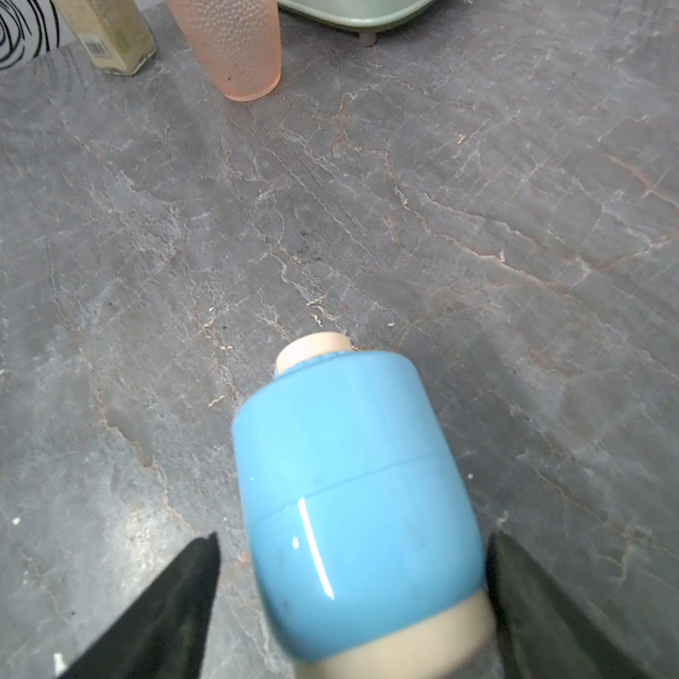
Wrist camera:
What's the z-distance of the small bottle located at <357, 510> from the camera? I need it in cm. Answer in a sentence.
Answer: The small bottle located at <357, 510> appears at a camera distance of 8.0 cm.
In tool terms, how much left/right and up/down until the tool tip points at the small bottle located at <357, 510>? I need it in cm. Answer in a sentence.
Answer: To face the small bottle located at <357, 510> head-on, the hand should translate 0.1 cm right and 2.1 cm up.
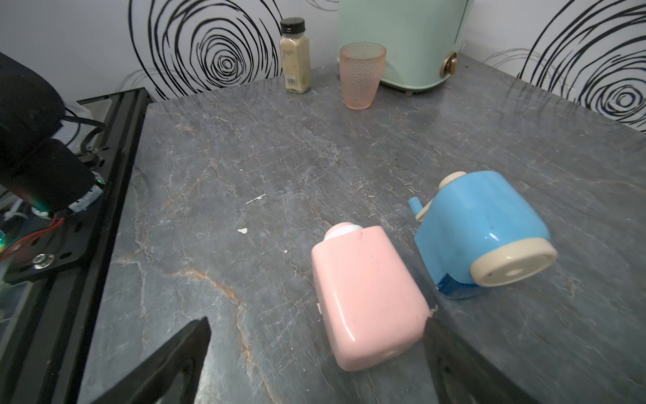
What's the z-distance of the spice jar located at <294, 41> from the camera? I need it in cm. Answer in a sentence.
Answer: The spice jar located at <294, 41> appears at a camera distance of 38.4 cm.
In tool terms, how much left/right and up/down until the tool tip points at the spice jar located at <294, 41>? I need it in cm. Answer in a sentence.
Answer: To face the spice jar located at <294, 41> head-on, the hand should translate 4.1 cm left and 14.4 cm up.
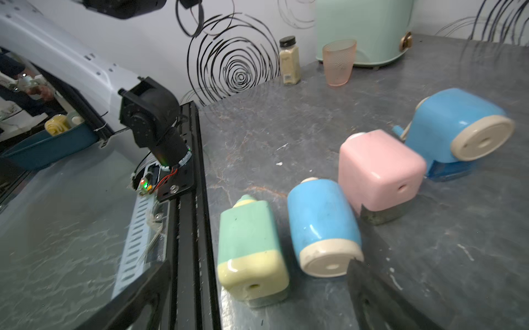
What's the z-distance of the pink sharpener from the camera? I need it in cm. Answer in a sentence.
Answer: The pink sharpener appears at a camera distance of 17.3 cm.
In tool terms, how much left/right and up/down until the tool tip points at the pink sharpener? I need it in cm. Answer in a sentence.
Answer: To face the pink sharpener head-on, the hand should translate 11.3 cm right and 0.7 cm up.
